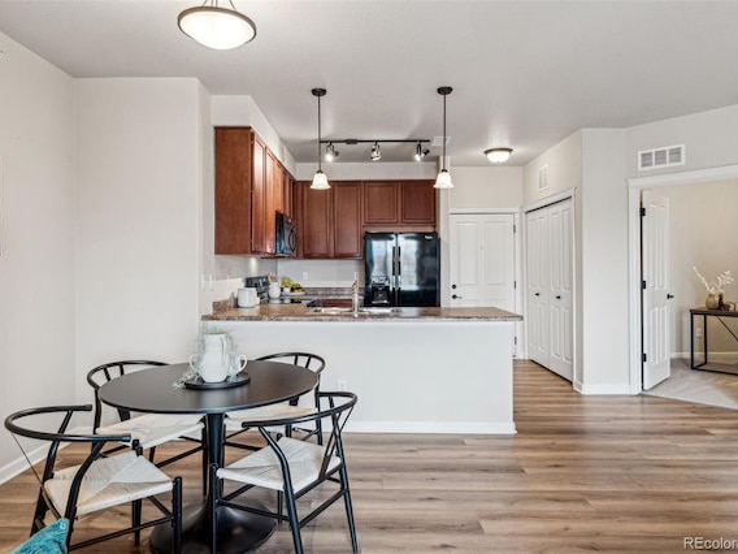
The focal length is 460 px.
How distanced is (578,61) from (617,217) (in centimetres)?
201

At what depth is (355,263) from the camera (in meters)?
6.17

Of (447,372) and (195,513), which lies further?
(447,372)

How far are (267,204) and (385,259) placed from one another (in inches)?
71.7

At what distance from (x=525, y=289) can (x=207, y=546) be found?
17.0 ft

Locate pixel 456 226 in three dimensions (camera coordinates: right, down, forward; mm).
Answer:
(1180, -675, 6294)

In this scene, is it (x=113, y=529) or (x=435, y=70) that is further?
(x=435, y=70)

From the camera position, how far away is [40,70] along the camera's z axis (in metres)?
2.95

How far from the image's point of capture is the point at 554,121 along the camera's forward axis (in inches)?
174

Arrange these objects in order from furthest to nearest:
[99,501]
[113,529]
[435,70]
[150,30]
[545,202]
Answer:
[545,202]
[435,70]
[150,30]
[113,529]
[99,501]

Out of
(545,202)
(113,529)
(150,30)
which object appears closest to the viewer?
(113,529)

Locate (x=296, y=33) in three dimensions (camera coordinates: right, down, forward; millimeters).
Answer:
(-427, -1436, 2711)

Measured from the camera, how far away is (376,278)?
551 centimetres

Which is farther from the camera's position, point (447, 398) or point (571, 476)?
point (447, 398)

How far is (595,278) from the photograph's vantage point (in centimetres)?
468

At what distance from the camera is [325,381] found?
3.57 m

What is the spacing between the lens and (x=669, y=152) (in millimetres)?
4400

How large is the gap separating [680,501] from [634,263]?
2698 mm

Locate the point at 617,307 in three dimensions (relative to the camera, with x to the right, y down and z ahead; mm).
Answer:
(2460, 303, 4673)

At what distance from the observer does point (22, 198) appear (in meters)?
2.79

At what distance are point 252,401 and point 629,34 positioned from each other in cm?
297

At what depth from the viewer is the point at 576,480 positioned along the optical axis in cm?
272

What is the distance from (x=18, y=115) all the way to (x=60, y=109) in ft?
1.42
